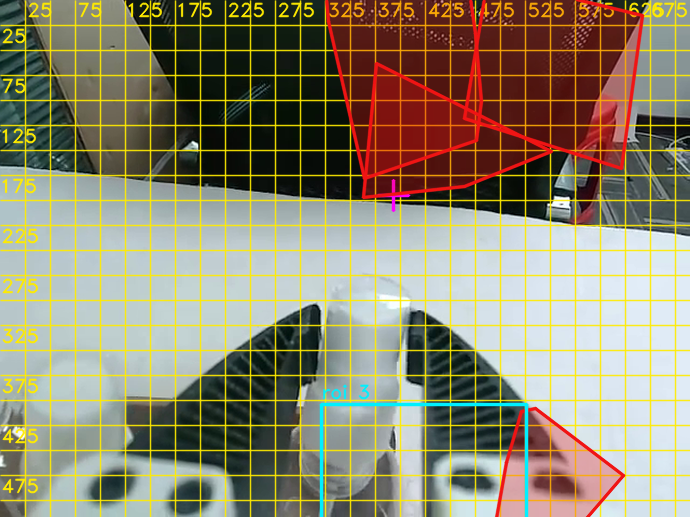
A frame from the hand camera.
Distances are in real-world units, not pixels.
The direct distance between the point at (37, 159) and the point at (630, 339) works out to 119.6 cm.
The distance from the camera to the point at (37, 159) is 107.1 cm.
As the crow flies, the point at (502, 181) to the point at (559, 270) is 23.1 cm.
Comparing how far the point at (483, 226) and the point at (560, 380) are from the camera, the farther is the point at (483, 226).
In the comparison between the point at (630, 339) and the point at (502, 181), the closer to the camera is the point at (630, 339).
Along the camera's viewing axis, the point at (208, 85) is 48.6 cm out.
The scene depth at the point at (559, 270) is 31.7 cm.
